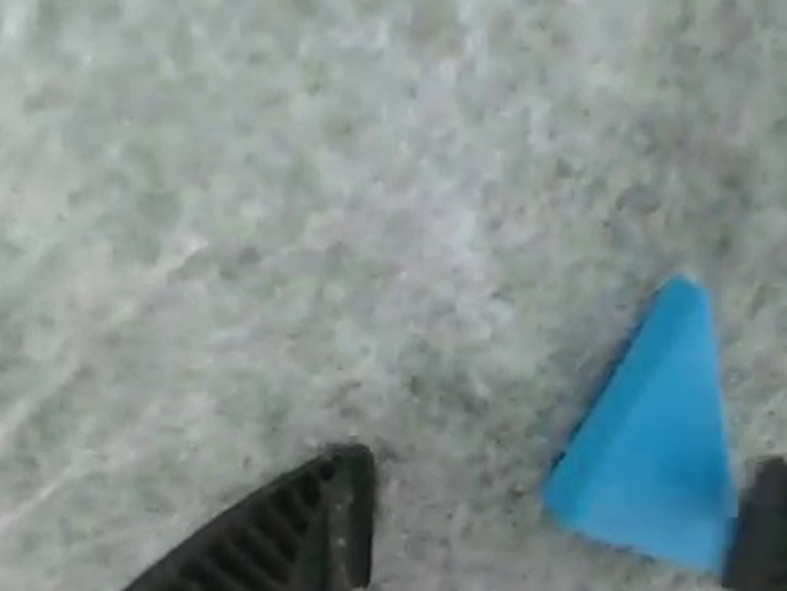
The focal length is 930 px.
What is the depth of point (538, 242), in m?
0.118
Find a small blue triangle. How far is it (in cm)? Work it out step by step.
Location: (642, 483)
Edge pixels: (627, 547), (706, 293)
Size in pixels = √((706 − 627)² + (547 − 293)²) = 266 px
Real size ≈ 3.7 cm
Distance from the camera = focal length × real size ÷ size in pixels = 930 × 3.7 ÷ 266 = 12.9 cm
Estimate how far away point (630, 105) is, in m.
0.116
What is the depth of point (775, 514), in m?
0.113
